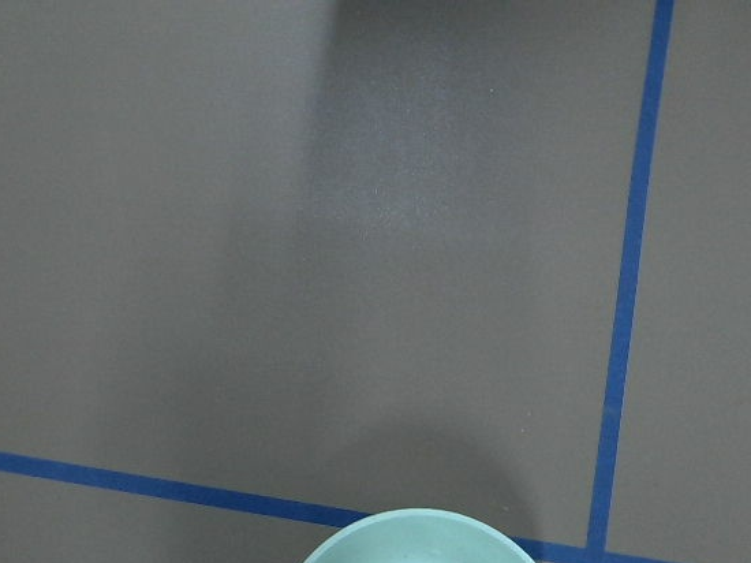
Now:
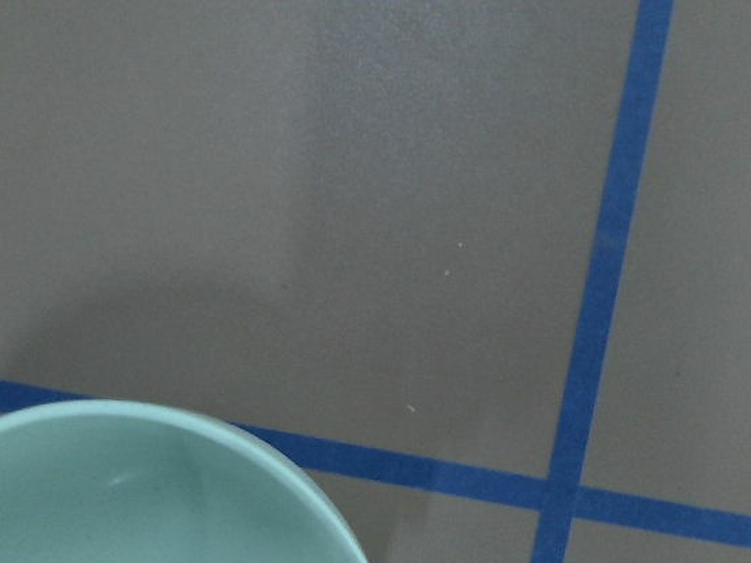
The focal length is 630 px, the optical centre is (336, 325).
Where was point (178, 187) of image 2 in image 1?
[370, 385]
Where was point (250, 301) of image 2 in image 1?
[412, 448]
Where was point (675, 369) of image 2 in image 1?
[654, 482]
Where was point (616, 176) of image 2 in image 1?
[612, 374]
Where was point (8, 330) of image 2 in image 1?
[275, 467]
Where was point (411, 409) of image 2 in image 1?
[506, 508]
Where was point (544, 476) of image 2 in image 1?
[583, 546]
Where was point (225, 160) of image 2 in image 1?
[396, 369]
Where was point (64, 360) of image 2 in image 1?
[307, 483]
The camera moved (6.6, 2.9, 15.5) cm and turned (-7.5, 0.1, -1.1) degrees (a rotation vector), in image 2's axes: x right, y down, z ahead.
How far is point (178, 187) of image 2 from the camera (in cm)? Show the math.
Match in image 1: (370, 385)
Lens distortion: small
With the camera's turn undone = (370, 385) rotated by (7.5, -0.1, 1.1) degrees = (368, 303)
Shift in x = 368 − 178 = 190 px
Pixels from centre = 368 − 336 = 32 px
Depth = (focal length × move right − pixels from centre × move ahead) ÷ shift = (630 × 6.6 − 32 × 15.5) ÷ 190 = (4158 − 496) ÷ 190 = 3662 ÷ 190 = 19.3 cm
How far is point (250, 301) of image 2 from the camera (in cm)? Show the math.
Match in image 1: (412, 448)
Lens distortion: small
With the camera's turn undone = (412, 448) rotated by (7.5, -0.1, 1.1) degrees = (408, 365)
Shift in x = 408 − 250 = 158 px
Pixels from centre = 408 − 336 = 72 px
Depth = (focal length × move right − pixels from centre × move ahead) ÷ shift = (630 × 6.6 − 72 × 15.5) ÷ 158 = (4158 − 1116) ÷ 158 = 3042 ÷ 158 = 19.3 cm
